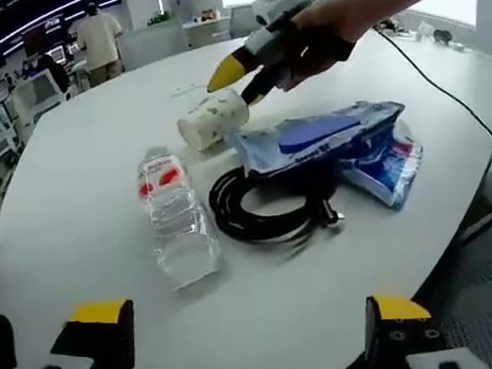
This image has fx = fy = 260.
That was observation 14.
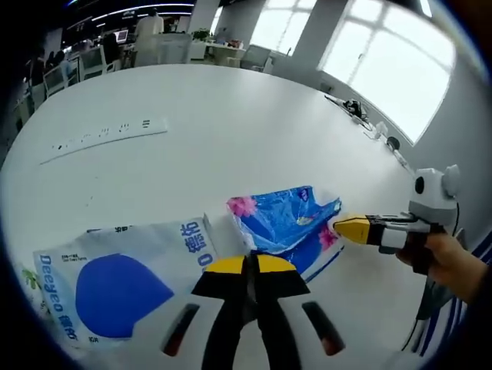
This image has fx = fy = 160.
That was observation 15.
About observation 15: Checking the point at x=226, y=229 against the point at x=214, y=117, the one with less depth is the point at x=226, y=229.
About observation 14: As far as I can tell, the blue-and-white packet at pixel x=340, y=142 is 25.0 cm from the camera.
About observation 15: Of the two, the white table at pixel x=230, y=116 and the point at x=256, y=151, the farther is the white table at pixel x=230, y=116.
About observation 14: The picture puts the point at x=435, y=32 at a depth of 106.9 cm.
